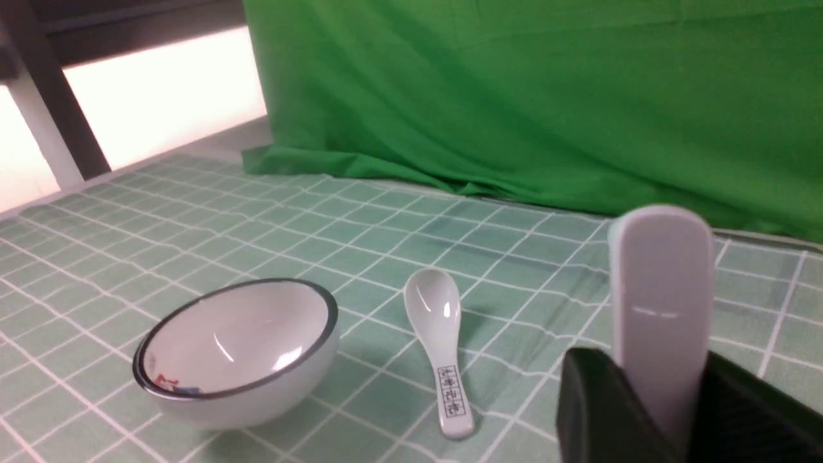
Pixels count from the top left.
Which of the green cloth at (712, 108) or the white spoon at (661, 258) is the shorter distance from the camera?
the white spoon
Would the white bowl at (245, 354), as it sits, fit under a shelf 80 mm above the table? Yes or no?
yes
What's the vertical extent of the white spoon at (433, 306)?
26 mm
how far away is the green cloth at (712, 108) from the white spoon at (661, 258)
387 mm
